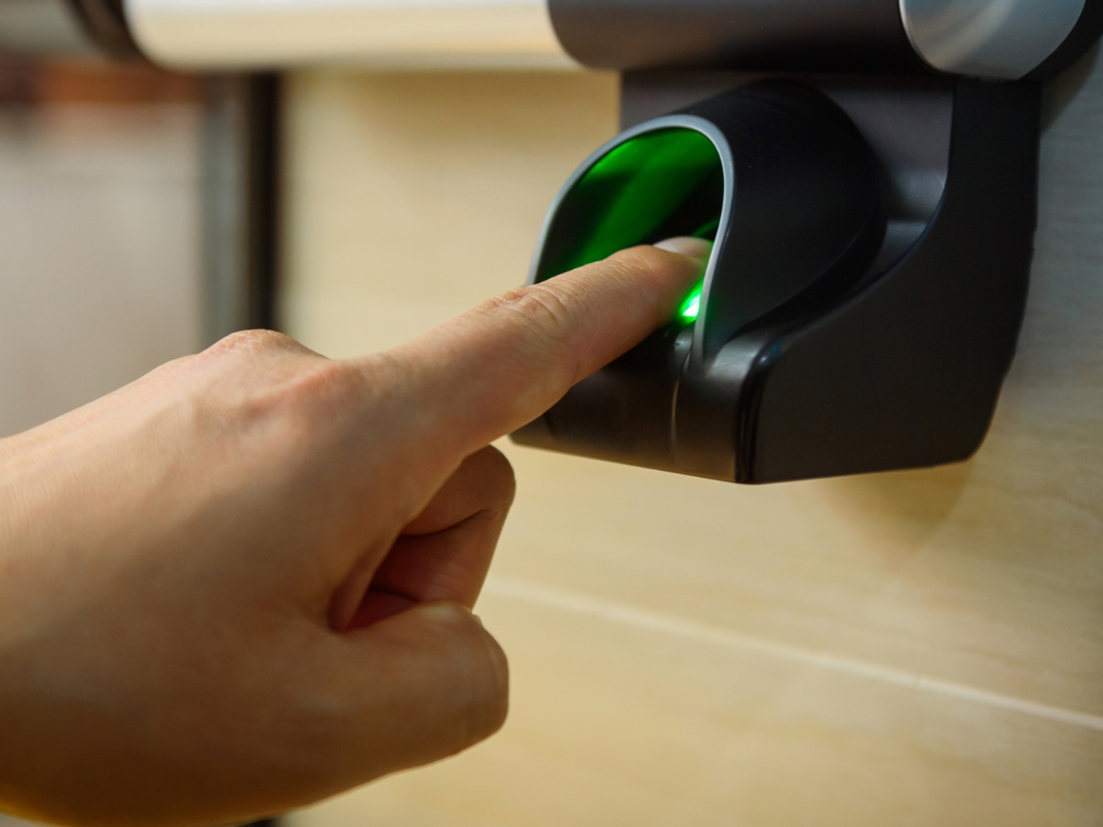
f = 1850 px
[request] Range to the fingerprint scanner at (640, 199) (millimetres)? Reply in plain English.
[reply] The z-distance from the camera to the fingerprint scanner at (640, 199) is 301 mm.
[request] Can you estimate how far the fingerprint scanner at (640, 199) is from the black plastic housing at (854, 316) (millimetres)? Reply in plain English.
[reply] The estimated distance from the fingerprint scanner at (640, 199) to the black plastic housing at (854, 316) is 46 mm.
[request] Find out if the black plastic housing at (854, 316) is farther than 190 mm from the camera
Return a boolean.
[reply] True
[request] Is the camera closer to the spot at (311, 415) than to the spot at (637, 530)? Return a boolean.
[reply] True
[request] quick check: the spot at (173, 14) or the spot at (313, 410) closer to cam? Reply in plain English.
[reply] Between the spot at (313, 410) and the spot at (173, 14), the nearer to the camera turns out to be the spot at (313, 410).
